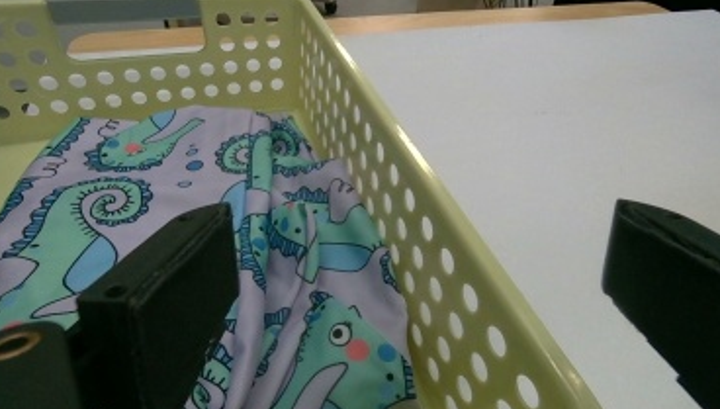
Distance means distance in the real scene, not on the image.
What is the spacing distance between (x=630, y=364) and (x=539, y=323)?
0.394 feet

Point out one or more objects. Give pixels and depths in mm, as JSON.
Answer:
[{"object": "patterned cloth", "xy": [282, 284], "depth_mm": 183}]

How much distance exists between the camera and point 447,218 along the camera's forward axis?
0.450 ft

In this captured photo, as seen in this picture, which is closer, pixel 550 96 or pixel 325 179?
pixel 325 179

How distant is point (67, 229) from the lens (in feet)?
0.60

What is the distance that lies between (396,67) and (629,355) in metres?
0.29

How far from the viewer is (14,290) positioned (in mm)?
153

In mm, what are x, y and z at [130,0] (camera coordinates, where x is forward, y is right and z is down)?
(246, -133, -118)

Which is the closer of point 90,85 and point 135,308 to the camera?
point 135,308

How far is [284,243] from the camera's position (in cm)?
19.0

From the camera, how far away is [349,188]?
20.5 cm

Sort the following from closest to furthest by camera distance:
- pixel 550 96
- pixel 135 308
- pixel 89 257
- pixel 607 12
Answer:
pixel 135 308, pixel 89 257, pixel 550 96, pixel 607 12

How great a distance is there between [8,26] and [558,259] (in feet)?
1.08

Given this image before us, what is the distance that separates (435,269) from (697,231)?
0.274ft

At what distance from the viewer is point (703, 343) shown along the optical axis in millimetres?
68

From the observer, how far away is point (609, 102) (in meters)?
0.36

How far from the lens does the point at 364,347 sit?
0.518 ft

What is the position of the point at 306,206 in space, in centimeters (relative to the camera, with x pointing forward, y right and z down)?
(19.1, -2.4, 0.1)
